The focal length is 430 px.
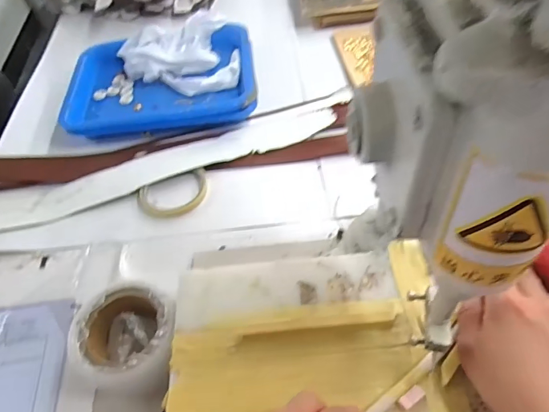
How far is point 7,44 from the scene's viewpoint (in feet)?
5.815

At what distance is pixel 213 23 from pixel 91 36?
256 mm

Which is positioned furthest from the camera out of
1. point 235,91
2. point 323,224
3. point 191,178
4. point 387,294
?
point 235,91

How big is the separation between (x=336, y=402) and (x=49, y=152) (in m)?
0.531

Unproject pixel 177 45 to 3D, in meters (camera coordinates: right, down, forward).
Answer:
(-0.158, -0.260, 0.701)

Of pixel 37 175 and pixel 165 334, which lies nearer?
pixel 165 334

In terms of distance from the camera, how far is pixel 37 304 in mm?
474

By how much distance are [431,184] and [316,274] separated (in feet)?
0.732

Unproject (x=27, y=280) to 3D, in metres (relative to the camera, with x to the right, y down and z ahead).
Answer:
(-0.285, 0.085, 0.495)

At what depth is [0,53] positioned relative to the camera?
1.732 metres

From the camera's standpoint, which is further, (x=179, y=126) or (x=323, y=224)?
(x=179, y=126)

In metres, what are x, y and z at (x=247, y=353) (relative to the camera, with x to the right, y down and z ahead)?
(-0.023, 0.125, 0.363)

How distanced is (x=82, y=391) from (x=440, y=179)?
0.385 meters

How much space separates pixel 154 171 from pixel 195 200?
82mm

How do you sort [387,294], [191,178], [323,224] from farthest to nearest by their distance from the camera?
1. [191,178]
2. [323,224]
3. [387,294]

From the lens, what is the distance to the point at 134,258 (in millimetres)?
491

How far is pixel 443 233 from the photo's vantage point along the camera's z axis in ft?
0.719

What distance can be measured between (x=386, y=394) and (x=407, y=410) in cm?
1.9

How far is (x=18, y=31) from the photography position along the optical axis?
183.4 centimetres

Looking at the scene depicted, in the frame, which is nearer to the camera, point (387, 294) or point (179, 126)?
point (387, 294)

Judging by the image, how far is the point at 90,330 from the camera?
407 mm

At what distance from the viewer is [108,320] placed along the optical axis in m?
0.425

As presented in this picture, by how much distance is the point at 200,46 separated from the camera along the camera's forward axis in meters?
0.699
